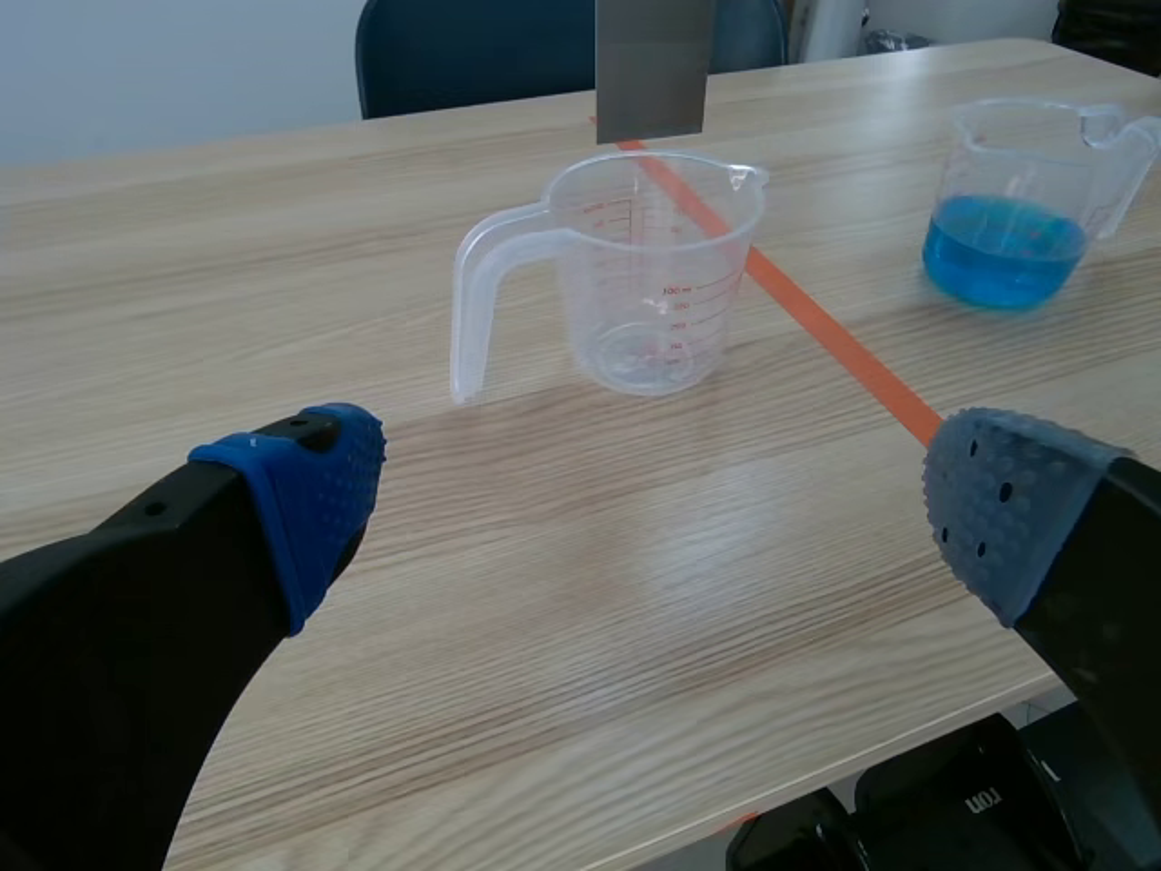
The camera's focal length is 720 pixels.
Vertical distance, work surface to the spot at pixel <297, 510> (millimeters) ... 152
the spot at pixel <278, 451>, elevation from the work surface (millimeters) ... 160
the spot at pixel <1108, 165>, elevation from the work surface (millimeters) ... 77
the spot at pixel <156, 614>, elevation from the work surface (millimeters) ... 162
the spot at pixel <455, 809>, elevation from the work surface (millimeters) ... 0
